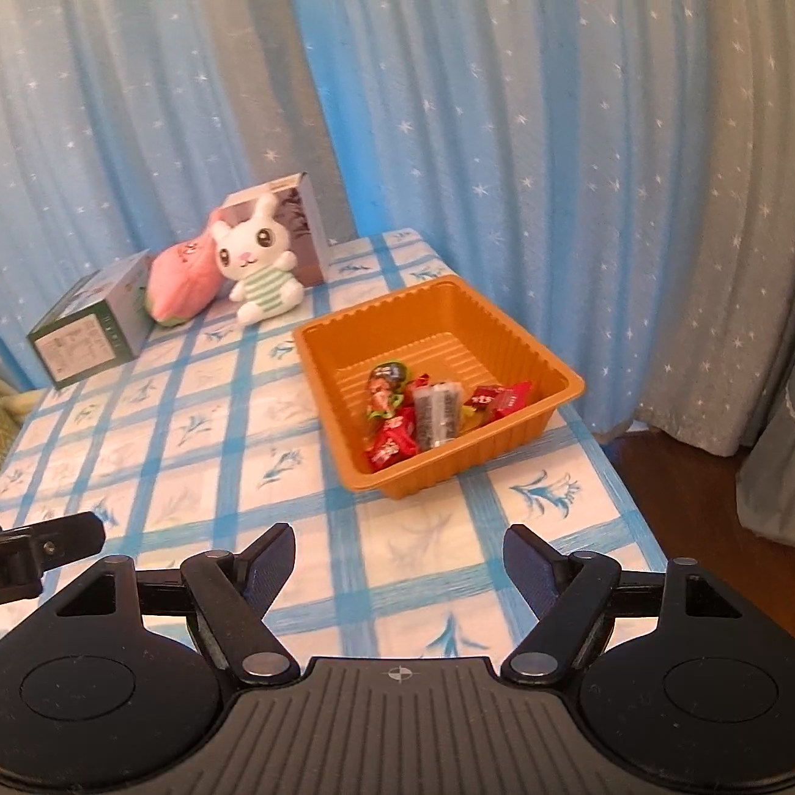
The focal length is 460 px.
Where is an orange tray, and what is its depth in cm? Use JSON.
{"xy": [436, 326], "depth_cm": 56.9}
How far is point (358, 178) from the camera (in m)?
0.855
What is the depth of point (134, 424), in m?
0.563
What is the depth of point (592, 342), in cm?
108.2
